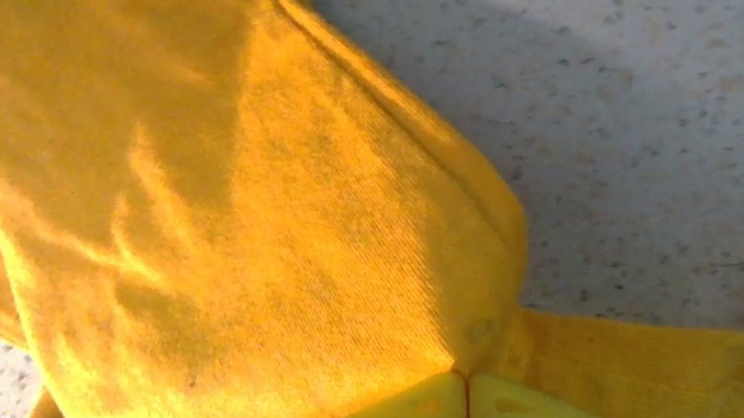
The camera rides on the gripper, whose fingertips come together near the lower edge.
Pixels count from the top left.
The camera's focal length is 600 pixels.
What's the sideways correction so the jaws line up with the yellow cloth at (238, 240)? Use m. A rough figure will do.
=> left: 0.05 m
The yellow cloth: how far in front of the fingers, along the direction the hand points? Use m. A rough figure will do.
=> 0.04 m
